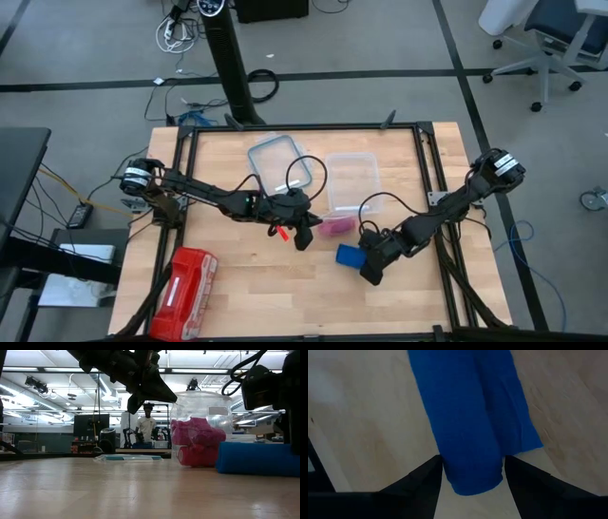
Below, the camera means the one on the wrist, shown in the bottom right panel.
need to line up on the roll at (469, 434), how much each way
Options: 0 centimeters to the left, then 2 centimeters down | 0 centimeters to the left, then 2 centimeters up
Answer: 0 centimeters to the left, then 2 centimeters up
